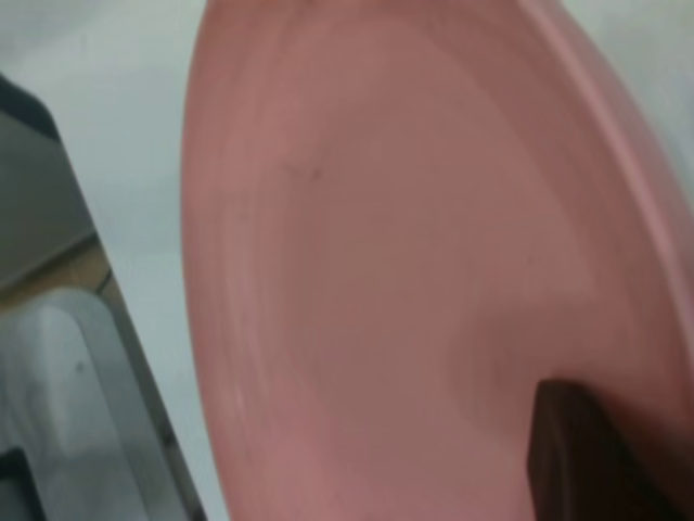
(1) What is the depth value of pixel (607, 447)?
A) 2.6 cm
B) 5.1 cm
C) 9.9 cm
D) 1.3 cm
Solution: C) 9.9 cm
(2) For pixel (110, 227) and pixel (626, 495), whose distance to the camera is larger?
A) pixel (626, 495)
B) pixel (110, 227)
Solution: B) pixel (110, 227)
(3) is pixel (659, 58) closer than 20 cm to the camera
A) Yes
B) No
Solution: B) No
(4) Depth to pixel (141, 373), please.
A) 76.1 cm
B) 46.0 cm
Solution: A) 76.1 cm
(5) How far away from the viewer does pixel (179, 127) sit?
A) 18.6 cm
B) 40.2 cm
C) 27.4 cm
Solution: B) 40.2 cm
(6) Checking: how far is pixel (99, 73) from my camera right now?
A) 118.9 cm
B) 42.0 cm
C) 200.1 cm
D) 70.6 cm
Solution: B) 42.0 cm
